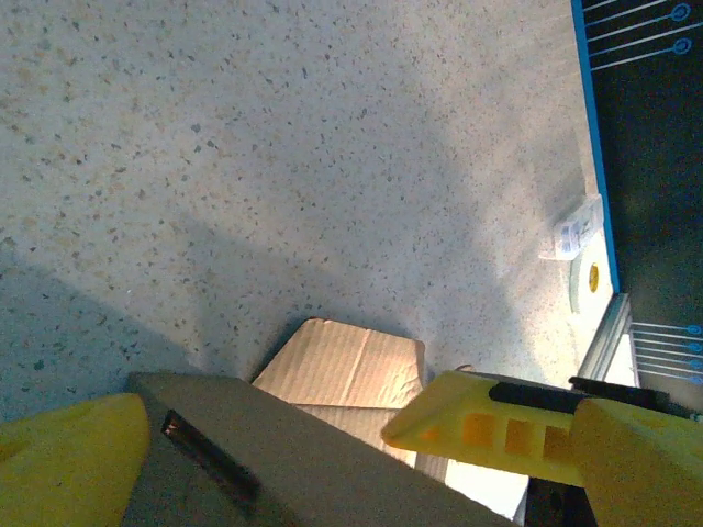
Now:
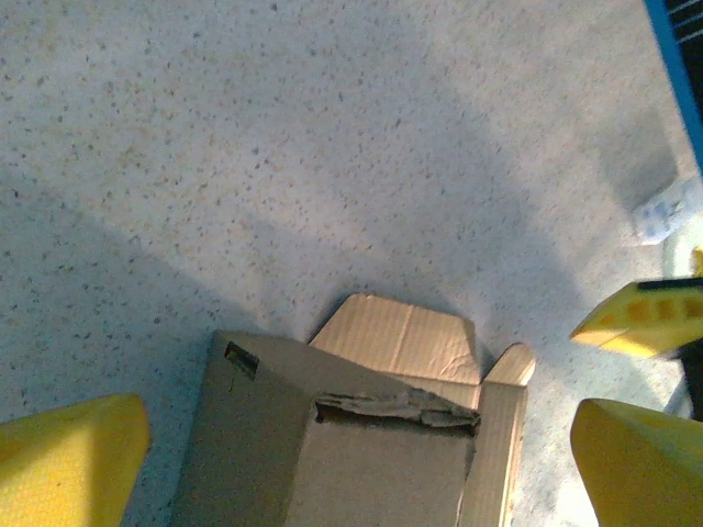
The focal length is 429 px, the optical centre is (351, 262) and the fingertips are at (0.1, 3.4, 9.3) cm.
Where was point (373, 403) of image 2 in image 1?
out of view
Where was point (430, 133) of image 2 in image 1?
[394, 129]
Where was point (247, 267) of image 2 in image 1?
[178, 285]
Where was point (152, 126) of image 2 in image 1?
[40, 71]
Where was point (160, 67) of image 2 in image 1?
out of view
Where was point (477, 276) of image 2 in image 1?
[427, 292]
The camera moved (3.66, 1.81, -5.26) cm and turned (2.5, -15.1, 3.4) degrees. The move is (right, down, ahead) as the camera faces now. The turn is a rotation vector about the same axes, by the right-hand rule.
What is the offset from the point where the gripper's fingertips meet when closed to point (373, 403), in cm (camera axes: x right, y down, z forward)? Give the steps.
Same point in image 1: out of view, so can't triangulate
Estimated depth ≈ 10.3 cm
Right of the camera = (x - centre x) * depth / focal length = (373 - 351) * 10.3 / 429 = 0.5 cm
Down from the camera = (y - centre y) * depth / focal length = (403 - 262) * 10.3 / 429 = 3.4 cm
From the fingertips = (right, down, depth) - fingertips = (0.5, 3.4, 10.3) - (0.1, 3.4, 9.3) = (0.4, 0.0, 1.0) cm
Is that point where the fingertips would close? maybe
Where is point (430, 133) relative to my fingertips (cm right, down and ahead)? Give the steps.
Same point in image 1: (394, 129)
Lens distortion: small
With the camera's turn undone = (394, 129) rotated by (-2.5, 15.1, -3.4) degrees = (505, 136)
Disparity in x = 505 - 430 = 75 px
Pixels from centre = 505 - 351 = 154 px
Depth = (focal length * move right - pixels from centre * move ahead) / disparity = (429 * 3.66 - 154 * (-5.26)) / 75 = (1570.14 - (-810.04)) / 75 = 2380.18 / 75 = 31.7 cm
Right of the camera = (x - centre x) * depth / focal length = (430 - 351) * 31.7 / 429 = 5.8 cm
Down from the camera = (y - centre y) * depth / focal length = (133 - 262) * 31.7 / 429 = -9.5 cm
From the fingertips = (right, down, depth) - fingertips = (5.8, -9.5, 31.7) - (0.1, 3.4, 9.3) = (5.7, -12.9, 22.4) cm
Is that point where the fingertips would close? no
